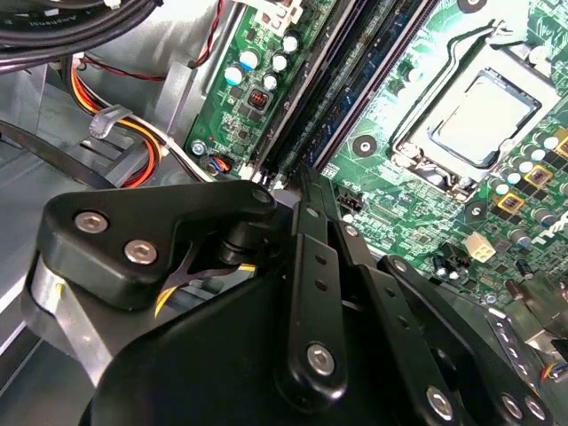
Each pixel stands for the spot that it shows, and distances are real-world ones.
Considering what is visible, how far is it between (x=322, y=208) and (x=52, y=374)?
0.15 metres

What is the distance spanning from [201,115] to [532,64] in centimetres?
15.2

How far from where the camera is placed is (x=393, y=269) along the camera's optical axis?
0.12 metres

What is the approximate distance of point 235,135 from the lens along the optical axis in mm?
180

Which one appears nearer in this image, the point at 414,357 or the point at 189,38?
the point at 414,357

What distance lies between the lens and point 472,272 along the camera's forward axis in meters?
0.22

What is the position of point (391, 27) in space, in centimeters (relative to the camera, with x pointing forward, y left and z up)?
(14.4, -4.5, 7.6)

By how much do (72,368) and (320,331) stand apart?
0.16m

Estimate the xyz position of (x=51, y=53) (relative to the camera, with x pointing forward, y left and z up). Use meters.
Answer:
(0.108, 0.072, 0.049)

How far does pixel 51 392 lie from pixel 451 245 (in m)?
0.22

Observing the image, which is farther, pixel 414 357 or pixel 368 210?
pixel 368 210

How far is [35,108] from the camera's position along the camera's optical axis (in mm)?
133

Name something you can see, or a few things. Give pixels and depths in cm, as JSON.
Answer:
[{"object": "processor socket", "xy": [484, 115], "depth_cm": 16.2}]

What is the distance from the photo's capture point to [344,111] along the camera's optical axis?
158 millimetres

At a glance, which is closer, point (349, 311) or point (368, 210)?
point (349, 311)

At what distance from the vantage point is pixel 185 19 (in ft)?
0.55

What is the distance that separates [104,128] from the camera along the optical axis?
14.7 cm

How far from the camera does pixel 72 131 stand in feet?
0.52
